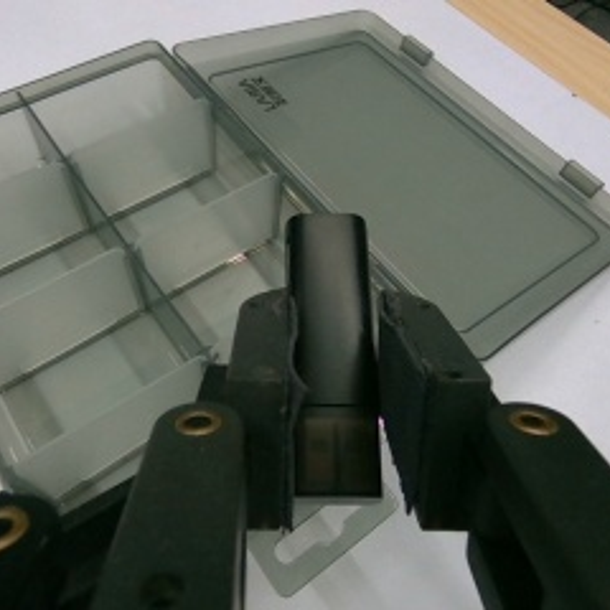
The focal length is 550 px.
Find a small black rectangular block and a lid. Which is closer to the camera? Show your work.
Small black rectangular block: pixel (334, 334), depth ≈ 9.2 cm
Lid: pixel (400, 163), depth ≈ 26.8 cm
Comparison: 9.2 < 26.8
Answer: small black rectangular block
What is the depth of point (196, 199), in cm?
25.3
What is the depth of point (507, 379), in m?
0.22
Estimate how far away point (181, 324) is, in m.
0.18
